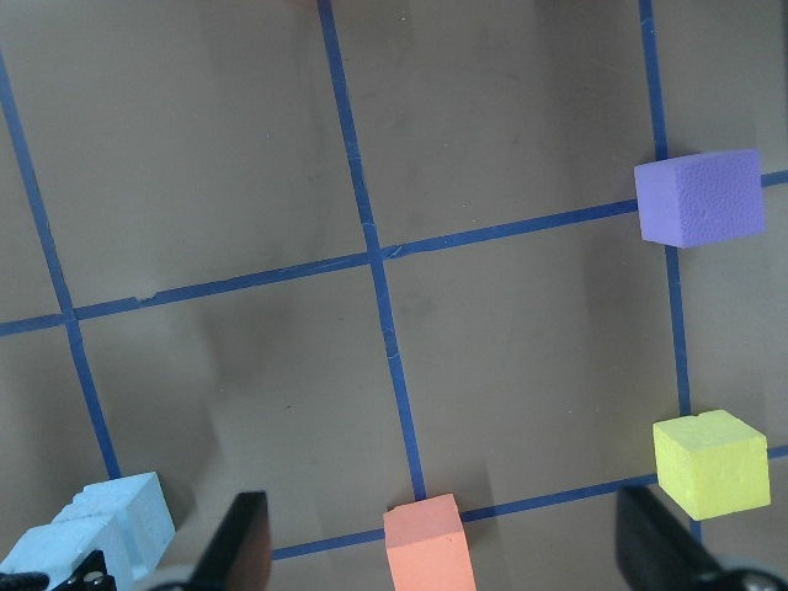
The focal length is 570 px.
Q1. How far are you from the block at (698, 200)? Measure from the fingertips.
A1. Approx. 32.8cm.

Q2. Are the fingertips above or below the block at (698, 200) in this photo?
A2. Below.

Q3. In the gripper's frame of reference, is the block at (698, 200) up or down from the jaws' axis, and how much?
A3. 9.7cm up.

